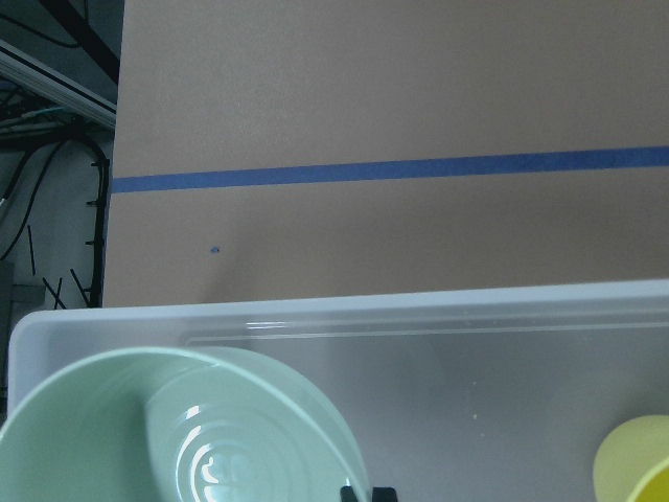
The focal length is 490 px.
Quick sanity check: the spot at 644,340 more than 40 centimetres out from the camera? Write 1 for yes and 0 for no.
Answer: 0
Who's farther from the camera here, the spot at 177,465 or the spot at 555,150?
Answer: the spot at 555,150
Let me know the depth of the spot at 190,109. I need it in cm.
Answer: ~30.7 centimetres
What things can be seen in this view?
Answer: green cup, yellow cup, pale tray, brown tabletop, blue tape, black cables
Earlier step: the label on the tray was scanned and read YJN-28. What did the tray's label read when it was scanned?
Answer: The tray's label read YJN-28.
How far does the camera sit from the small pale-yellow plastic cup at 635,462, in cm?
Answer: ~18.8 centimetres
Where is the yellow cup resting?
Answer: in the pale grey tray
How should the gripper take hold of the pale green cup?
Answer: Grip it gently by the rim so the thin wall isn't squashed.
